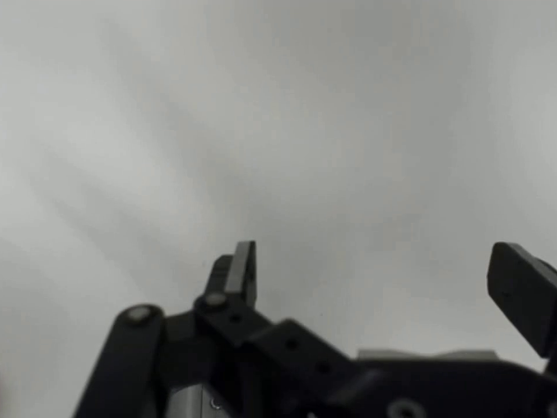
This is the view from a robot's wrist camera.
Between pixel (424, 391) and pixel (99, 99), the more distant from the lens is pixel (99, 99).
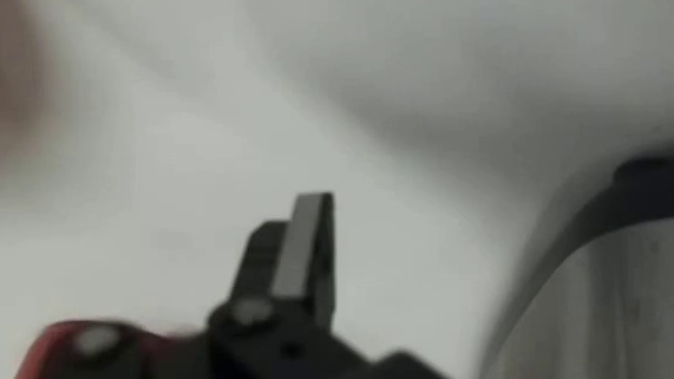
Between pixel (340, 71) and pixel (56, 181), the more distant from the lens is pixel (56, 181).
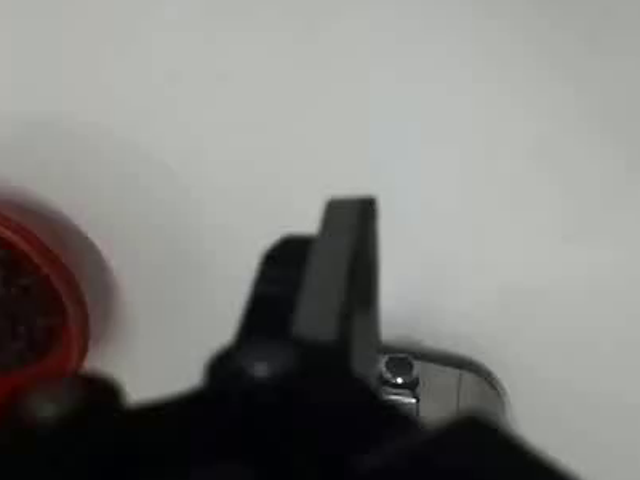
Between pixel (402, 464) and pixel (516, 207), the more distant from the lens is pixel (516, 207).
